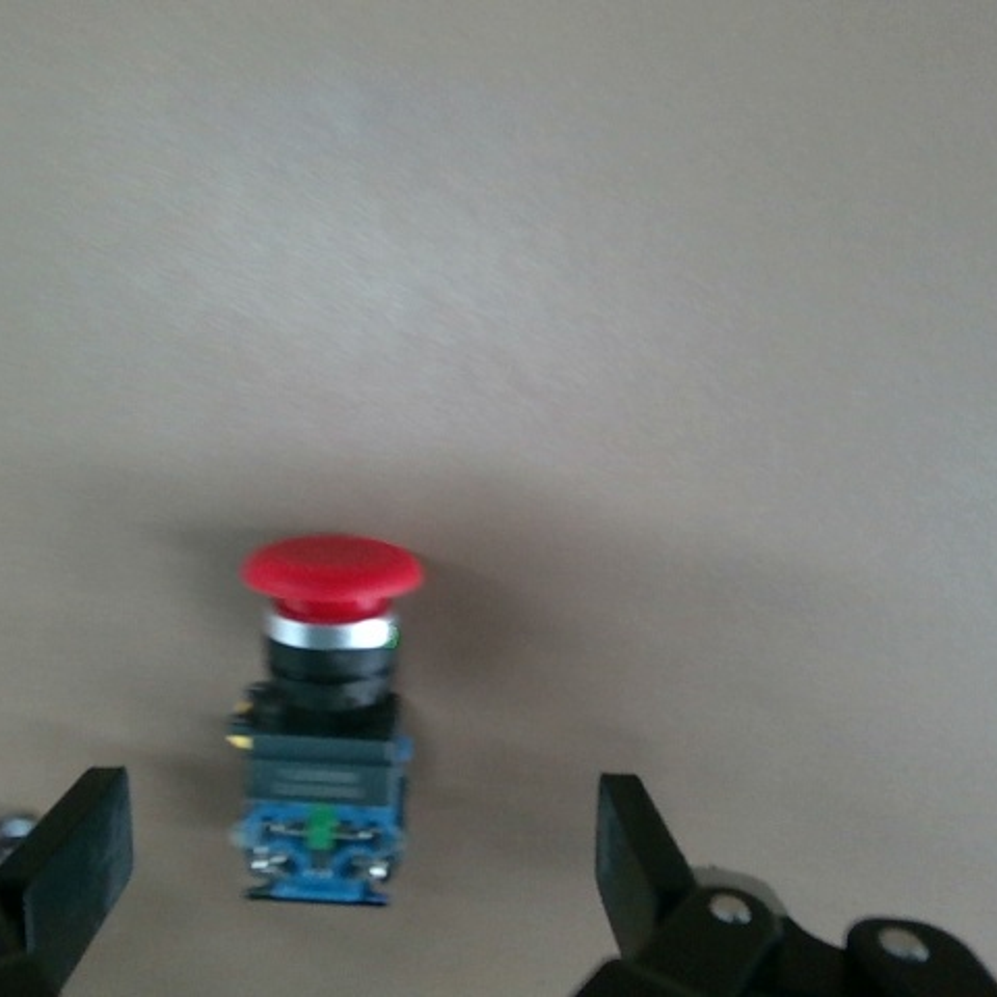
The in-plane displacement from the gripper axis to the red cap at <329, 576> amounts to 0.010 meters left and 0.042 meters up.
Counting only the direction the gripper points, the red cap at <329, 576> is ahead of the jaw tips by 0.016 meters.
